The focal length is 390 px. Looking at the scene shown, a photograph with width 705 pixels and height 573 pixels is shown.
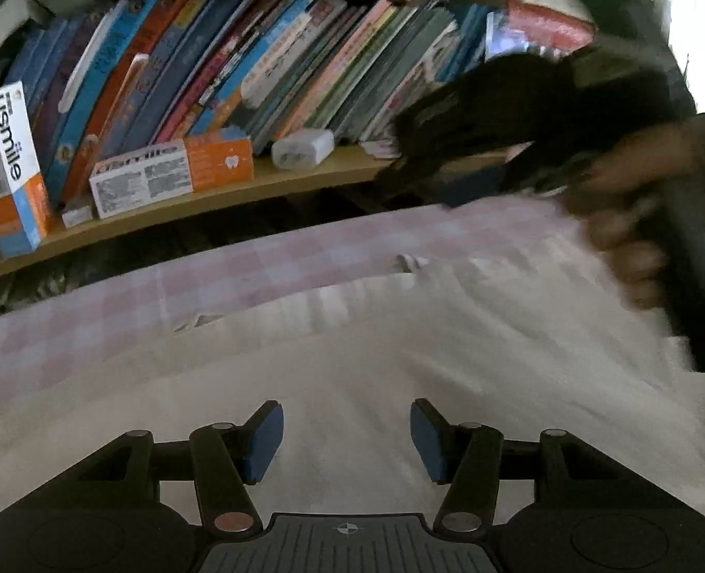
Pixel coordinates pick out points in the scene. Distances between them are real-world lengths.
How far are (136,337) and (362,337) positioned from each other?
0.146 metres

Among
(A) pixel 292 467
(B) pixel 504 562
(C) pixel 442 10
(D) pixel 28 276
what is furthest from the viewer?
(C) pixel 442 10

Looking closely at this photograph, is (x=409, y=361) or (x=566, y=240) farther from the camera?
(x=566, y=240)

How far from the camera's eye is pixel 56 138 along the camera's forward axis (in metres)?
0.258

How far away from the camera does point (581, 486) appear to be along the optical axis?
60 mm

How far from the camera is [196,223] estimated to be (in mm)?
408

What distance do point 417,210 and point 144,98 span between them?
27.7cm

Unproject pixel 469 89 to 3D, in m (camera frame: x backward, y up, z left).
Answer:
(-0.134, 0.078, -0.046)

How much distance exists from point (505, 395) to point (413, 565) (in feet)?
0.542

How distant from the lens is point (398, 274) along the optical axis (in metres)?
0.276

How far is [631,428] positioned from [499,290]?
0.442ft

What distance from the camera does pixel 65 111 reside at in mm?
250

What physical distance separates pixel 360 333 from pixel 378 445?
0.077 meters

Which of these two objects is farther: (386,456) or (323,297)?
(323,297)

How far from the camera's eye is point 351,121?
383 mm

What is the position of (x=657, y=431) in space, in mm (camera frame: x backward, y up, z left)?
(-164, -81, -180)

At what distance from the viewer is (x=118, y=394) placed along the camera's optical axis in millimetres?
187

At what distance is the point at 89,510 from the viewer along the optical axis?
0.166 feet

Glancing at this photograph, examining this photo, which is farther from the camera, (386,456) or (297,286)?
(297,286)

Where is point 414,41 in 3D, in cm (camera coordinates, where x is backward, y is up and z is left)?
(-35.7, 26.8, -6.7)

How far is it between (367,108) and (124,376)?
1.112ft

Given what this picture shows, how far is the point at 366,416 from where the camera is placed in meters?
0.184

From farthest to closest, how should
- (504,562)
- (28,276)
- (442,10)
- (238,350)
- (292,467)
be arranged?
1. (442,10)
2. (28,276)
3. (238,350)
4. (292,467)
5. (504,562)
